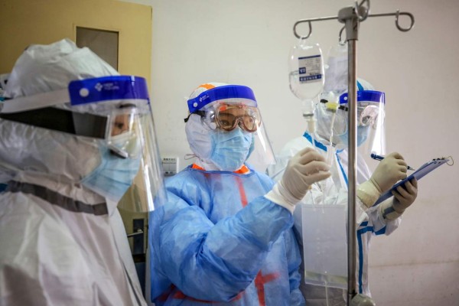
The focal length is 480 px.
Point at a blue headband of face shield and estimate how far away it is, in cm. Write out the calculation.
Location: (108, 89)
Edges: (69, 92), (146, 86)
Apparent size = sqrt((146 - 69)^2 + (92 - 86)^2) = 77 px
Real size ≈ 16.6 cm
Distance from the camera = focal length * real size / apparent size = 480 * 16.6 / 77 = 103.5 cm
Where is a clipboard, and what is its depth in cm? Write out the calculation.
Location: (414, 174)
Edges: (373, 204), (444, 157)
Apparent size = sqrt((444 - 373)^2 + (204 - 157)^2) = 85 px
Real size ≈ 23.5 cm
Distance from the camera = focal length * real size / apparent size = 480 * 23.5 / 85 = 132.7 cm
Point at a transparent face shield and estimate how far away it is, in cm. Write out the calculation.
Location: (236, 135)
Edges: (213, 102), (263, 171)
Apparent size = sqrt((263 - 213)^2 + (171 - 102)^2) = 85 px
Real size ≈ 25.1 cm
Distance from the camera = focal length * real size / apparent size = 480 * 25.1 / 85 = 141.7 cm
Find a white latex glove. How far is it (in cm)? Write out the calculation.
Location: (299, 178)
Edges: (276, 203), (320, 154)
Apparent size = sqrt((320 - 276)^2 + (203 - 154)^2) = 66 px
Real size ≈ 15.8 cm
Distance from the camera = focal length * real size / apparent size = 480 * 15.8 / 66 = 114.9 cm
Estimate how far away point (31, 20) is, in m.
1.579
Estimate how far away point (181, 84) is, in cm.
192.3
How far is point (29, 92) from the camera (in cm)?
102.0
